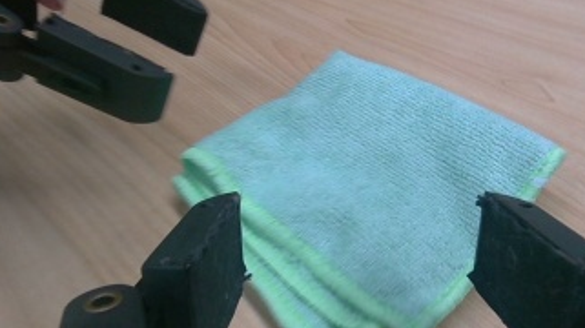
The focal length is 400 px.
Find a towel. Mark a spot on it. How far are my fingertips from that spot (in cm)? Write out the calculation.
Where the fingertips would meet: at (356, 219), depth ≈ 11.2 cm
Towel: at (359, 164), depth ≈ 17.5 cm
Ahead = object depth - fingertip depth = 17.5 - 11.2 = 6.3 cm
Right of the fingertips ≈ 0.6 cm
Down from the fingertips ≈ -2.0 cm
Straight-line distance = √(ahead² + right² + down²) = √(6.3² + 0.6² + (-2.0)²) = 6.6 cm
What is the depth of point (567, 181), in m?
0.182
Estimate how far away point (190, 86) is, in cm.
25.4
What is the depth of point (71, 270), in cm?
17.0
